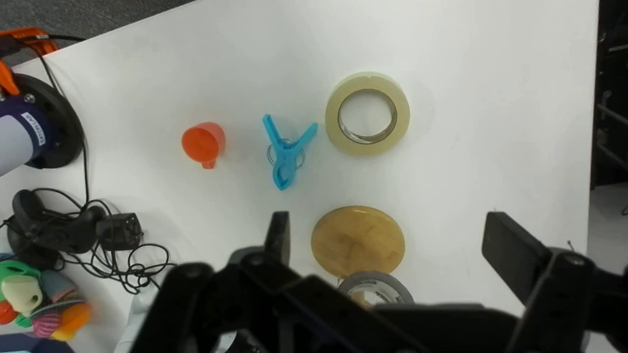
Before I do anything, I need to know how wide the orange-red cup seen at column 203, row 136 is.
Around 59 millimeters, I'd say.
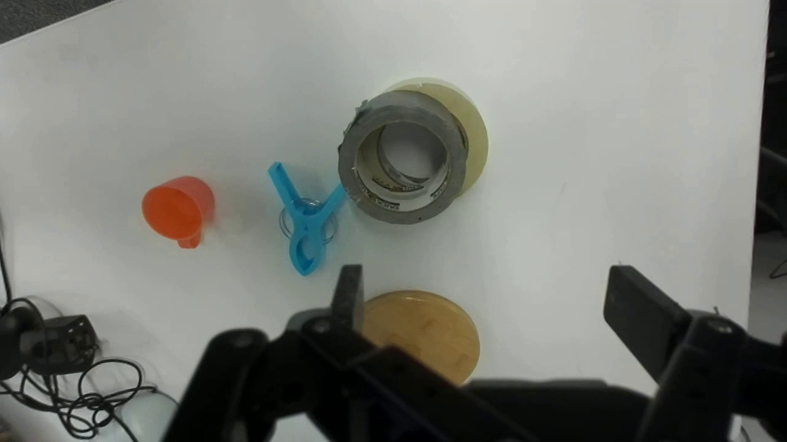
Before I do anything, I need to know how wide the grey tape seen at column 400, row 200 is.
Around 98 millimeters, I'd say.
